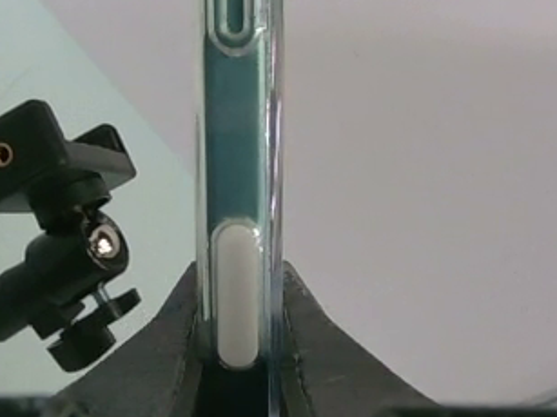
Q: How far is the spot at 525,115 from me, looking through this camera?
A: 0.741 m
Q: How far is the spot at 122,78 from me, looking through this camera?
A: 0.730 m
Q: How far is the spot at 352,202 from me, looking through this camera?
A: 0.797 m
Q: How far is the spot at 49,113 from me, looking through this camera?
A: 0.222 m
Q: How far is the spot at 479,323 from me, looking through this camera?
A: 0.880 m
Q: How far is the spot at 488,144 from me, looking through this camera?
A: 0.759 m
